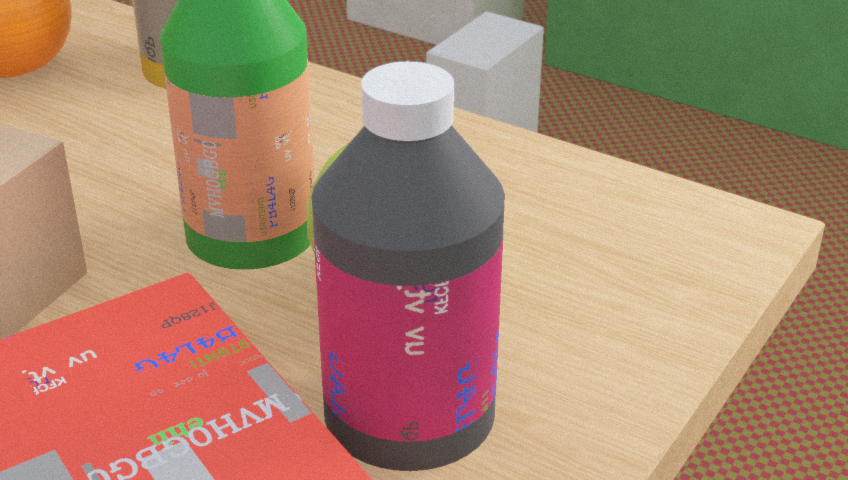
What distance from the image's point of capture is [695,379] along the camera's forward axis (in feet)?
1.653

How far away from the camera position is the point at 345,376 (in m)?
0.447

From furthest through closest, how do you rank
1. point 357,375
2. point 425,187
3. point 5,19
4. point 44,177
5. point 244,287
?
point 5,19 > point 244,287 > point 44,177 > point 357,375 > point 425,187

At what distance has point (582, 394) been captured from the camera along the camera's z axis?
0.496 metres

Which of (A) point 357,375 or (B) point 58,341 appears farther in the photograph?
(B) point 58,341

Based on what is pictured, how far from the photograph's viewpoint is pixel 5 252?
50.7 cm

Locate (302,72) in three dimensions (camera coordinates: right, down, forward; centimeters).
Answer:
(-5.1, -7.1, 53.3)

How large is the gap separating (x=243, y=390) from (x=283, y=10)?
16.1 cm

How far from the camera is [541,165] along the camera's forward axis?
25.15 inches

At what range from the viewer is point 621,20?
8.200 ft

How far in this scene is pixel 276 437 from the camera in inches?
17.38

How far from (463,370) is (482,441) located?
1.73 inches

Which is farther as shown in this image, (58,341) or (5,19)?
(5,19)

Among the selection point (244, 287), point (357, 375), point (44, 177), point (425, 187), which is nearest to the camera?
point (425, 187)

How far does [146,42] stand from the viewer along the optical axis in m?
0.696

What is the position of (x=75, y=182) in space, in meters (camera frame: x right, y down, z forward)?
(-0.172, -0.028, 0.624)

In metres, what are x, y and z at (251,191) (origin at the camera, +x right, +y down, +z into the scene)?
(-0.074, -0.021, 0.542)

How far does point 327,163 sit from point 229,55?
5.9 cm

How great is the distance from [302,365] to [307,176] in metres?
0.093

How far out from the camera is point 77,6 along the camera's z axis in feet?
2.611

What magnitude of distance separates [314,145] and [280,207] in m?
0.108

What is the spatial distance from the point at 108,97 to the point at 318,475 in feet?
1.125

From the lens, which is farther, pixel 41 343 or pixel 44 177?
pixel 44 177
